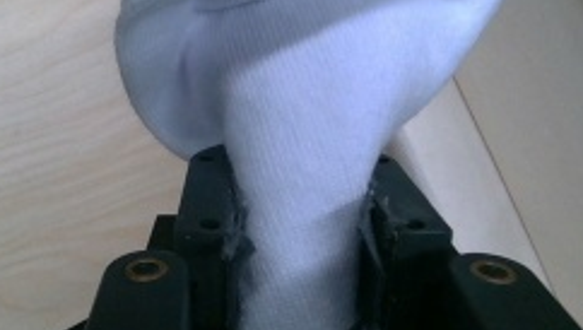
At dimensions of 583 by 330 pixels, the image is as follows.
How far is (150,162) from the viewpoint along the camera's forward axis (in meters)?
0.240

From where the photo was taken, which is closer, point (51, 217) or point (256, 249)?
point (256, 249)

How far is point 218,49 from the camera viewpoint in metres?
0.093

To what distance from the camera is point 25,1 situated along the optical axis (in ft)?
0.786

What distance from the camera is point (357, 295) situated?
0.301 ft

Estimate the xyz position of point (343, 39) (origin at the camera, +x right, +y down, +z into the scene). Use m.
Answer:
(0.009, -0.022, 0.091)

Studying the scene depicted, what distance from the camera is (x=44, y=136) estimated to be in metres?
0.229

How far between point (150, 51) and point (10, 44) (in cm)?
17.9

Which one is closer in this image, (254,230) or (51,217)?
(254,230)

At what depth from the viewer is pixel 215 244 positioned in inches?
3.01

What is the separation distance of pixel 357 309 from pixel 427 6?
56 millimetres

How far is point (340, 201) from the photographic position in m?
0.090

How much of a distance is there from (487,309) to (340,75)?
44 millimetres

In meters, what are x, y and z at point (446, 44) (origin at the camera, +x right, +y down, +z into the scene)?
(0.029, -0.022, 0.100)

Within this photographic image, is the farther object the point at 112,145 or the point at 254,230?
the point at 112,145

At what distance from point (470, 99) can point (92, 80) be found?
200 millimetres

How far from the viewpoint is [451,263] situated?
77mm

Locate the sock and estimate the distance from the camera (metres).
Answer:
(314, 8), 0.092 metres
